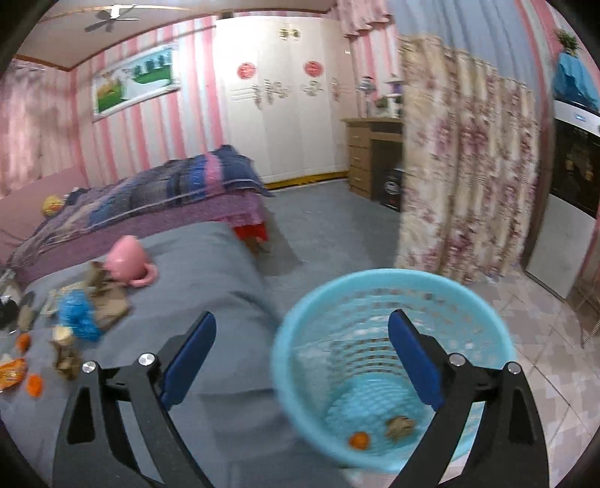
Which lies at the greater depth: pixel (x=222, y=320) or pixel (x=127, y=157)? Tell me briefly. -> Pixel (x=127, y=157), by depth.
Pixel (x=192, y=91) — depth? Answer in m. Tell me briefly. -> Depth: 2.19 m.
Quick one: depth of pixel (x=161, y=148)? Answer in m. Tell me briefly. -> 2.38 m, roughly.
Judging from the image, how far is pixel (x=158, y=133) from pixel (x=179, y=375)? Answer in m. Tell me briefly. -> roughly 3.20 m
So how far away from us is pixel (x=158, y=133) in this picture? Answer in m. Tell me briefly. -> Roughly 2.27 m from the viewpoint.
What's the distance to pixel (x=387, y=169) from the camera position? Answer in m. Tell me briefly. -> Depth: 1.82 m.
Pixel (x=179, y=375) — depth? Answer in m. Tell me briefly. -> About 0.07 m from the camera.
